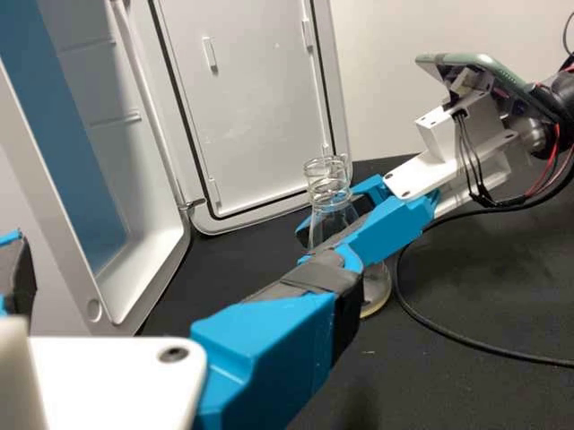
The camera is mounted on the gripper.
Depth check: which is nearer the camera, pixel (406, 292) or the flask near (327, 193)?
the flask near (327, 193)
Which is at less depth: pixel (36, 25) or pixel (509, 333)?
pixel (509, 333)
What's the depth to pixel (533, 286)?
33.8 cm
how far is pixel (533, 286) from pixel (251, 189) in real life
36.4 cm
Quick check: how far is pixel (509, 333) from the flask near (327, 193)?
16.7 cm
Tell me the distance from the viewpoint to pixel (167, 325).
39.3 cm
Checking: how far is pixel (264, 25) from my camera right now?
52.7 cm
